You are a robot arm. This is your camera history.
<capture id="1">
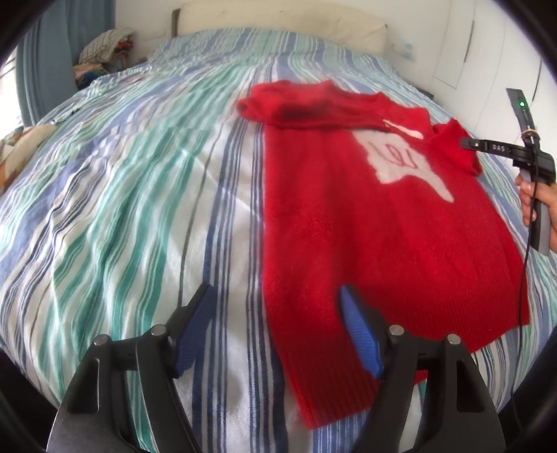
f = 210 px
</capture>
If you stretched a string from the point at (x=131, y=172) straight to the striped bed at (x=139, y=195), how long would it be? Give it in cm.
About 4.2 cm apart.
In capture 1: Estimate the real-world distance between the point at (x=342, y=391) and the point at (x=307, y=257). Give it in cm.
It's about 8.1 cm.
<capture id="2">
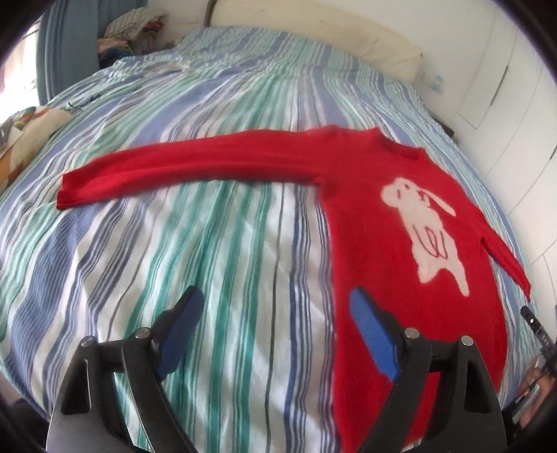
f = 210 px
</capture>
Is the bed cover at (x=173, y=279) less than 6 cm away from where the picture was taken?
No.
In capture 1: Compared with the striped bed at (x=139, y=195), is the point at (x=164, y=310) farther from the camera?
No.
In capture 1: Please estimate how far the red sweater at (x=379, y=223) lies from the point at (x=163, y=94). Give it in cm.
Roughly 43.5 cm in a straight line.
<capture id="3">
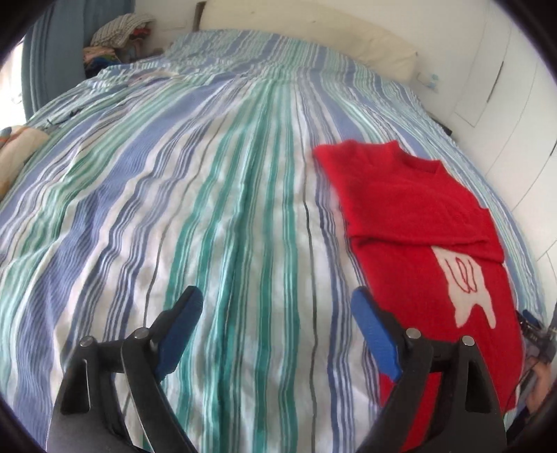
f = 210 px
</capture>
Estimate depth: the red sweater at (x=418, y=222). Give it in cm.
It's roughly 21.9 cm from the lens.
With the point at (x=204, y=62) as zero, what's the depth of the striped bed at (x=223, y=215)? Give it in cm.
Estimated -50.6 cm.
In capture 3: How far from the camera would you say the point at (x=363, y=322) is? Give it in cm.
That's 9.4 cm.
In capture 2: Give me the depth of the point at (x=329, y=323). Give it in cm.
15.6 cm from the camera.
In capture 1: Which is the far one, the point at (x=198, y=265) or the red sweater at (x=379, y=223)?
My answer is the red sweater at (x=379, y=223).
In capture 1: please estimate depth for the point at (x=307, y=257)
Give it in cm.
Close to 12.9 cm.
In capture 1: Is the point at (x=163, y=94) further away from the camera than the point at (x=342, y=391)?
Yes.
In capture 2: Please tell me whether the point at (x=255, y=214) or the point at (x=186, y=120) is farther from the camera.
My answer is the point at (x=186, y=120).
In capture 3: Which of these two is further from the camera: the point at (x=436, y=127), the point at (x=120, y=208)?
The point at (x=436, y=127) sits farther back.
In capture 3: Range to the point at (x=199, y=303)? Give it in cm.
That's 10.3 cm.
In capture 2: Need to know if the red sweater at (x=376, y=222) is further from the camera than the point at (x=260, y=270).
Yes.
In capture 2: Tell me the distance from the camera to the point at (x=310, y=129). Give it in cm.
The point at (x=310, y=129) sits about 33.1 cm away.
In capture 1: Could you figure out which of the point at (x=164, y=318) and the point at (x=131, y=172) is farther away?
I think the point at (x=131, y=172).
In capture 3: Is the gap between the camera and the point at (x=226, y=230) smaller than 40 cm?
Yes.
